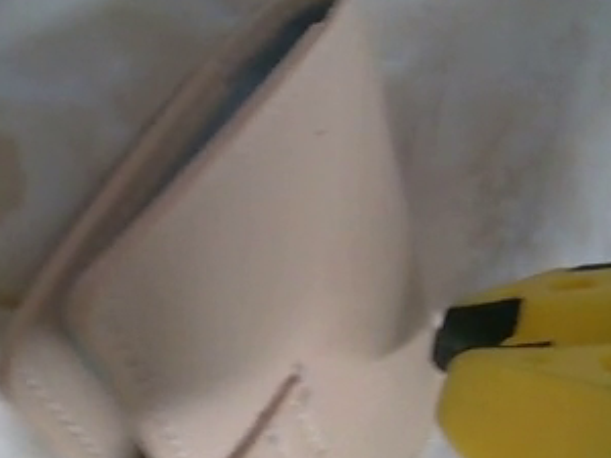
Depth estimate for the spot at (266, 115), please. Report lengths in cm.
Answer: approx. 11.4 centimeters
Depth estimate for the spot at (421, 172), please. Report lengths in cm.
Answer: approx. 18.4 centimeters
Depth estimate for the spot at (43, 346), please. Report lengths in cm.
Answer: approx. 10.5 centimeters
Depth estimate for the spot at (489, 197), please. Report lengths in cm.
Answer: approx. 21.4 centimeters
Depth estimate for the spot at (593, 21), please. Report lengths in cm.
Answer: approx. 23.6 centimeters
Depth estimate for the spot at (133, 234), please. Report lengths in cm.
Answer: approx. 9.8 centimeters
